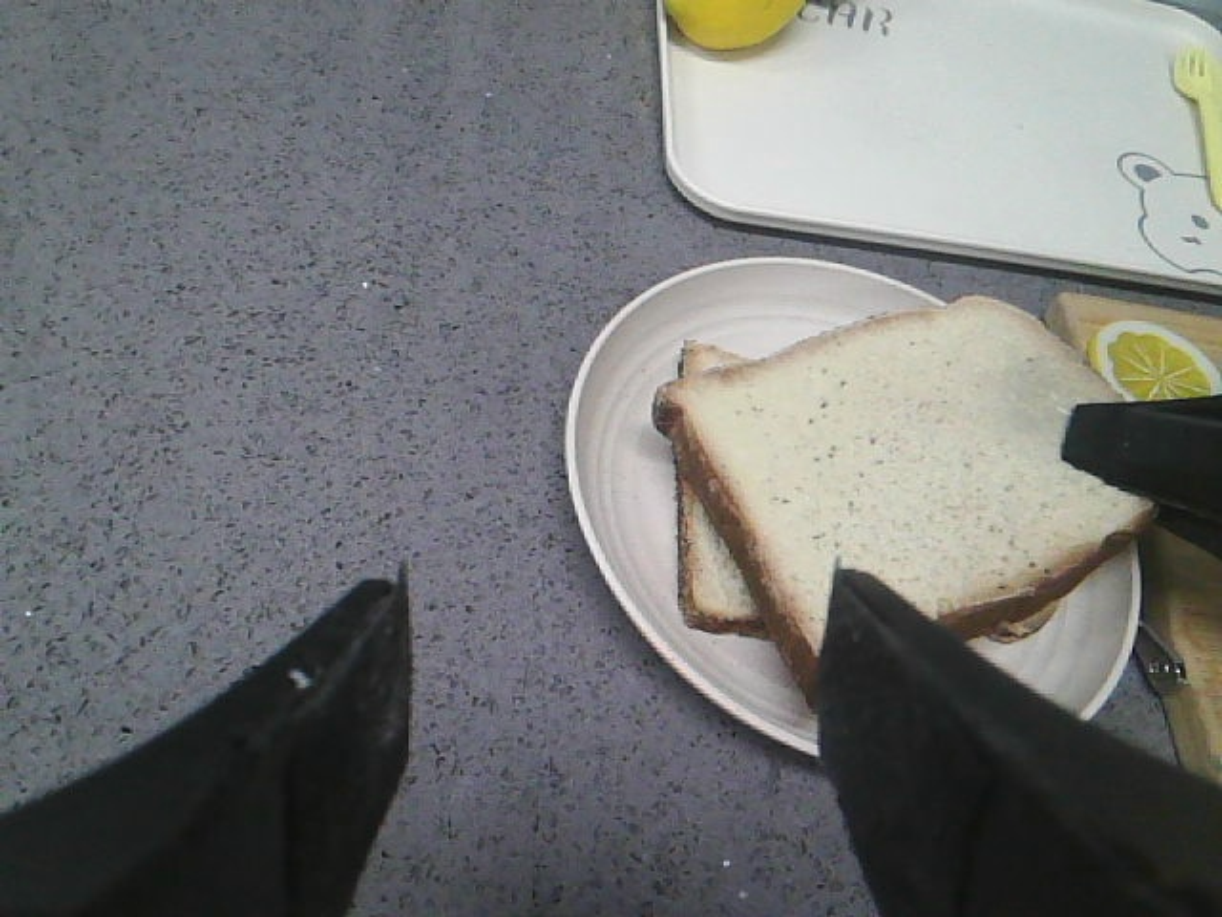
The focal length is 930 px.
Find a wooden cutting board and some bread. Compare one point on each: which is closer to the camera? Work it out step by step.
Wooden cutting board: pixel (1180, 574), depth: about 33.1 cm
Bread: pixel (888, 447), depth: about 29.4 cm
Depths: 29.4 < 33.1
Answer: bread
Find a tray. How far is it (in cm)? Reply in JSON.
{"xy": [1024, 132], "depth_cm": 50.8}
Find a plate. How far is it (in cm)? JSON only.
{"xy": [753, 306], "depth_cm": 37.0}
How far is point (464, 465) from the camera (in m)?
0.315
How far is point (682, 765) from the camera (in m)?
0.272
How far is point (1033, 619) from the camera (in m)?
0.299
